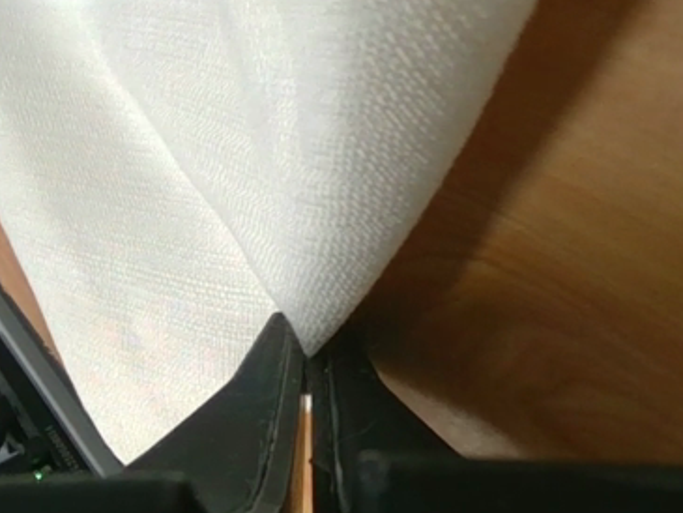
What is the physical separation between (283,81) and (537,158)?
0.04m

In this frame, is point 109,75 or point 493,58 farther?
point 109,75

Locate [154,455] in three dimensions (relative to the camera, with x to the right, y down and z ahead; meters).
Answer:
(-0.019, 0.020, 0.081)

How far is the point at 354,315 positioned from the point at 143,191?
2.70 inches

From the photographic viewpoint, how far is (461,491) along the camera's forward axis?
0.03 m

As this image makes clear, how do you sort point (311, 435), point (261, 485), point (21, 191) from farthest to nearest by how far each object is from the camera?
point (21, 191)
point (311, 435)
point (261, 485)

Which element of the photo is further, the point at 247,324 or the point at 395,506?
the point at 247,324

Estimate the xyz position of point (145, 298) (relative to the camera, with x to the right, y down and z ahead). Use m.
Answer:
(-0.050, 0.011, 0.203)

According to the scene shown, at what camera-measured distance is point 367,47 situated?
10.5cm

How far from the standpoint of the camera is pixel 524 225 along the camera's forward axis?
10.3 centimetres

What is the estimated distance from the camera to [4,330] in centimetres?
41.2

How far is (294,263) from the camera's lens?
0.14 m

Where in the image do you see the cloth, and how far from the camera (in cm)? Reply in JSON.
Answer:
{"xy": [234, 38], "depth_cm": 13.2}

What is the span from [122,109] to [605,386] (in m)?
0.12

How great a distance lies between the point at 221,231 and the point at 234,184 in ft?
0.06

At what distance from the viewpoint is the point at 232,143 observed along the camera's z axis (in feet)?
0.48

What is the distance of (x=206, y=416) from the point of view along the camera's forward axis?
9.3 cm

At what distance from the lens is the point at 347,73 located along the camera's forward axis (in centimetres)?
10.8
